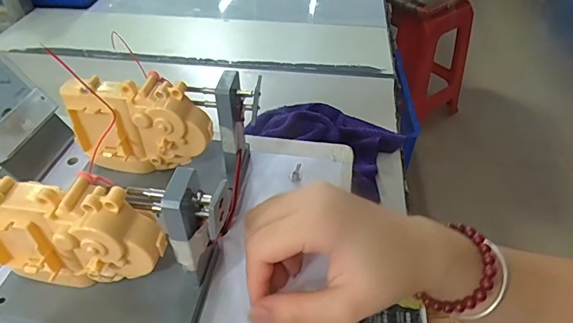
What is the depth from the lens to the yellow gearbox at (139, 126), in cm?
29.8
